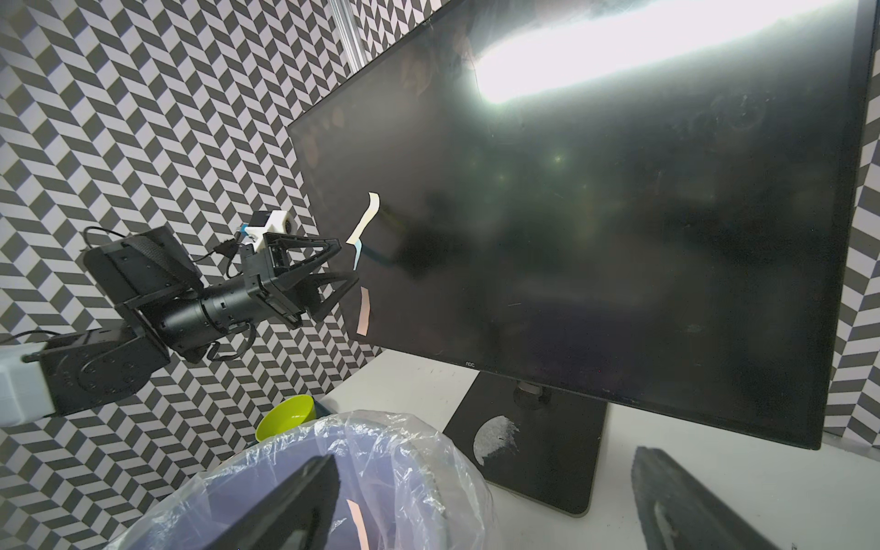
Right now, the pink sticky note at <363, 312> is 44cm from the gripper tips.
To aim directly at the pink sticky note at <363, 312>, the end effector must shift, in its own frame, down.
